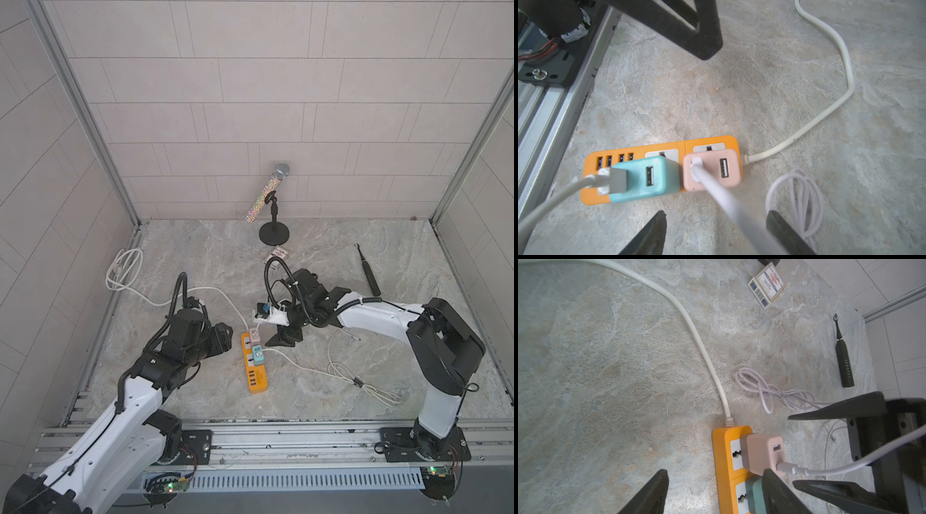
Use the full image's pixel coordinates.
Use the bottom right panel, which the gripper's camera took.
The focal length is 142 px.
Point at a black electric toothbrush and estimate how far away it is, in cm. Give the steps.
Pixel: (844, 358)
Opposite edges: (834, 315), (848, 387)
Span in the image = √((848 - 834)² + (387 - 315)²) = 73 px
Real span ≈ 21.7 cm
Depth = focal length × real span / span in the image = 142 × 21.7 / 73 = 42.2 cm
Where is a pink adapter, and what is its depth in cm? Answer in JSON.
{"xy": [763, 453], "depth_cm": 16.3}
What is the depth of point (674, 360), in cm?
18.9
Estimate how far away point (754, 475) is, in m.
0.185
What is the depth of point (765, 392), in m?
0.257
